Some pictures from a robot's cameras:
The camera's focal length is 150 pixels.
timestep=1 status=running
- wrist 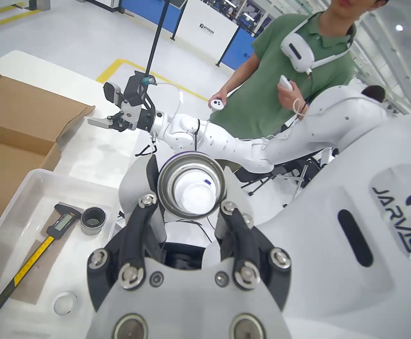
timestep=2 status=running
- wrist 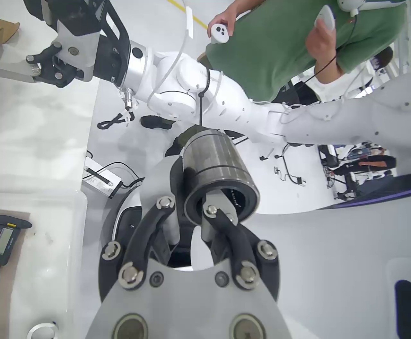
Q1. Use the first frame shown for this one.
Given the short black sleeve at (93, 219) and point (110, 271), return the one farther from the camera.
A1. short black sleeve at (93, 219)

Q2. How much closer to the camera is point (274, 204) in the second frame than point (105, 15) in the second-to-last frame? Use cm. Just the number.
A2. 86

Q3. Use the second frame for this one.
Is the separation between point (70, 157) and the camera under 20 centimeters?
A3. No

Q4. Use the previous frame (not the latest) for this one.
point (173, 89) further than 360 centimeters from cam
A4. No

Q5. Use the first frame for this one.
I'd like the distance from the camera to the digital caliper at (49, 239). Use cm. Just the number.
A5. 32

